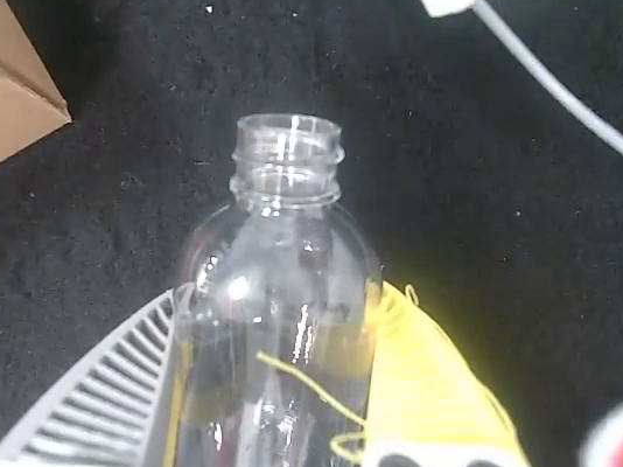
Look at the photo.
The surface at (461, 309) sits 16.6 centimeters from the camera.
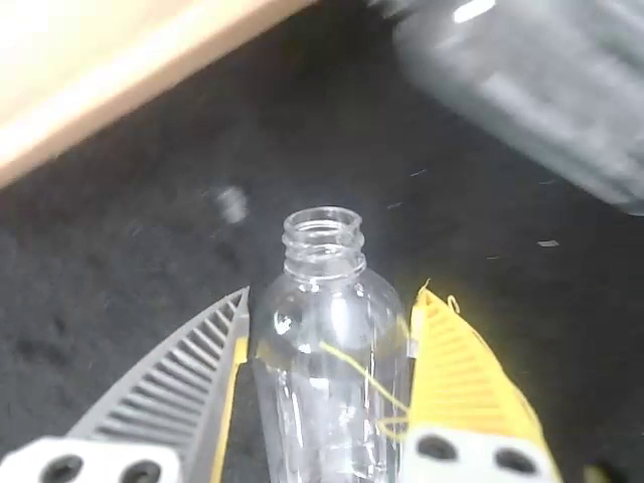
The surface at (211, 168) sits 16.1 centimeters from the camera.
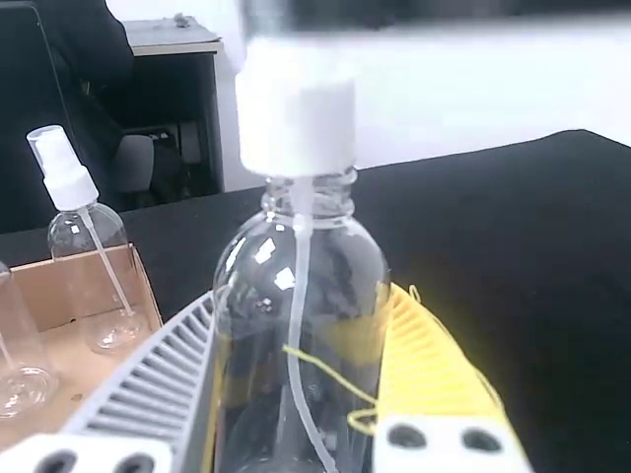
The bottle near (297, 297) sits 9.4 centimeters from the camera.
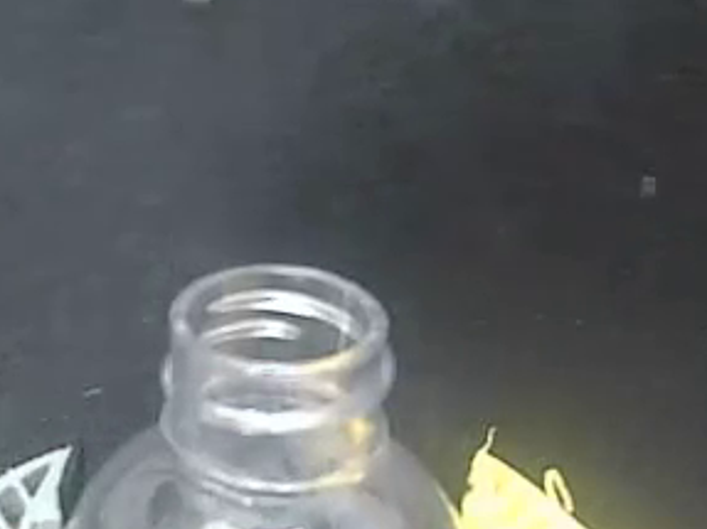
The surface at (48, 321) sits 17.0 centimeters from the camera.
